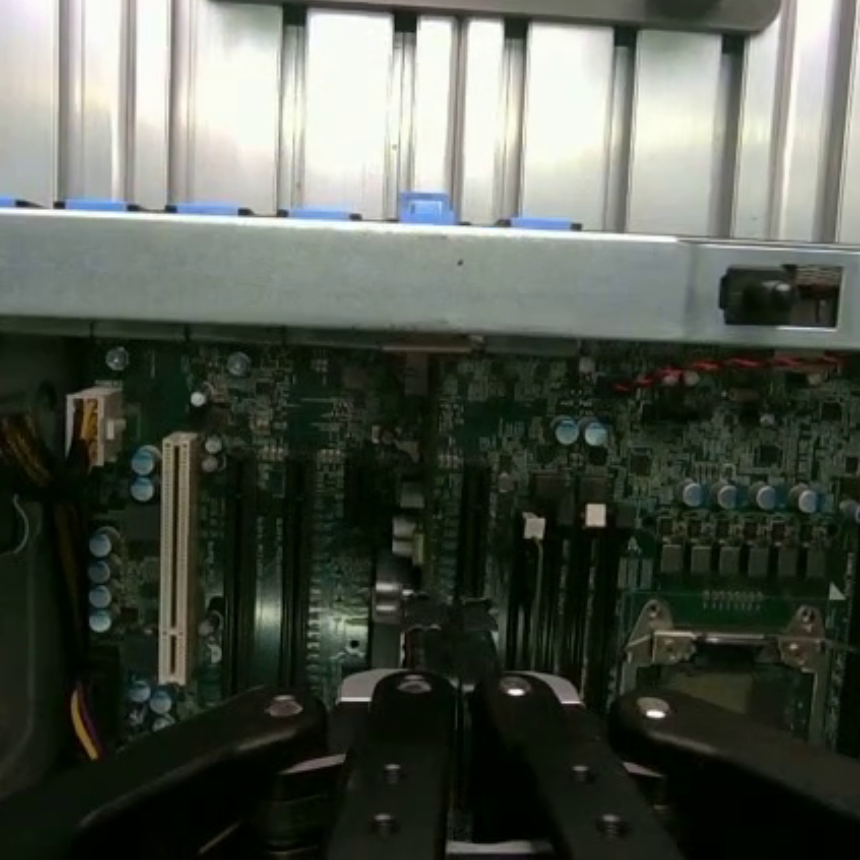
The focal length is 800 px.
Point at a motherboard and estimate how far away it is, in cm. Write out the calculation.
Position in the image: (615, 519)
Opposite edges: (87, 540), (856, 545)
Span in the image = √((856 - 87)² + (545 - 540)²) = 769 px
Real span ≈ 27.2 cm
Distance from the camera = focal length × real span / span in the image = 800 × 27.2 / 769 = 28.3 cm
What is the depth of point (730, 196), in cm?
29.2
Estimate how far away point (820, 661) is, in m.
0.286
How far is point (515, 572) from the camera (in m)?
0.282
